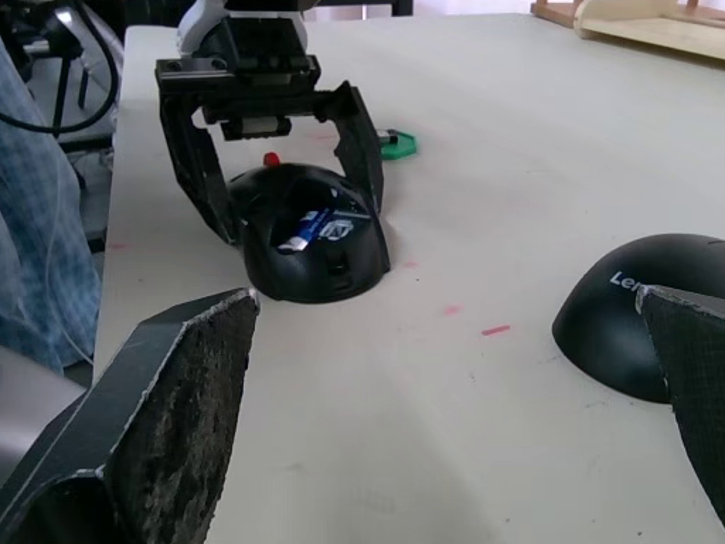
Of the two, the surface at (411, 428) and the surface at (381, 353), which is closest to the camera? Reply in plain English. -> Comparing how far the surface at (411, 428) and the surface at (381, 353) are from the camera, the nearer is the surface at (411, 428).
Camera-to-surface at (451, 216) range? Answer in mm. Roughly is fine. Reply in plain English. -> Looking through the camera, the surface at (451, 216) is about 289 millimeters away.
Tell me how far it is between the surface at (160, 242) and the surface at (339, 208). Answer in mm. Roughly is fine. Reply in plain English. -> From the surface at (160, 242) to the surface at (339, 208) it is 90 millimeters.
